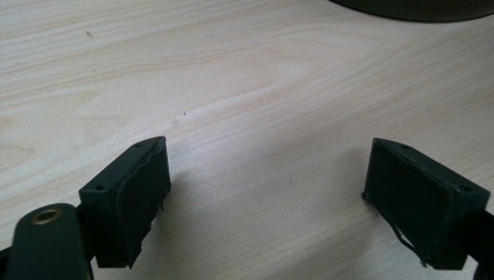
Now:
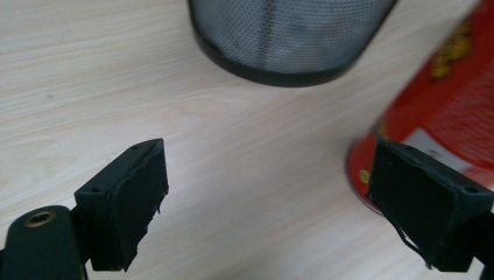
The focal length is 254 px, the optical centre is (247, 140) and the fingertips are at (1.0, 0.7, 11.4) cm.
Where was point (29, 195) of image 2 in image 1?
[65, 171]
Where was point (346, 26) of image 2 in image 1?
out of view
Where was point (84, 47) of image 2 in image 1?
out of view
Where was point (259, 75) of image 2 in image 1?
[380, 6]
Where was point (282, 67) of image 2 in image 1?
out of view
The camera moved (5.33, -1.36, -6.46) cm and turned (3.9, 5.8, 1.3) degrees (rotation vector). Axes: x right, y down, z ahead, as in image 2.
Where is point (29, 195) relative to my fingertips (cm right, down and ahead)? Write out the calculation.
In image 1: (65, 171)
Lens distortion: small
With the camera's turn undone = (65, 171) rotated by (-3.9, -5.8, -1.3) degrees = (21, 197)
Disparity in x = 21 - 29 = -8 px, too small to triangulate
Estimated depth ≈ 16.2 cm
Right of the camera = (x - centre x) · depth / focal length = (29 - 247) · 16.2 / 254 = -13.9 cm
Down from the camera = (y - centre y) · depth / focal length = (195 - 140) · 16.2 / 254 = 3.5 cm
Offset = (right, down, depth) - fingertips = (-13.9, 3.5, 16.2) - (1.0, 0.7, 11.4) = (-14.9, 2.8, 4.8) cm
Between the fingers? no
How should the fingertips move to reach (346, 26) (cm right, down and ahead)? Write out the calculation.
In image 1: out of view, so can't triangulate
Estimated depth ≈ 18.1 cm
Right of the camera ≈ 7.2 cm
Down from the camera ≈ -8.2 cm
Offset = (right, down, depth) - fingertips = (7.2, -8.2, 18.1) - (1.0, 0.7, 11.4) = (6.2, -8.9, 6.7) cm
Between the fingers? no
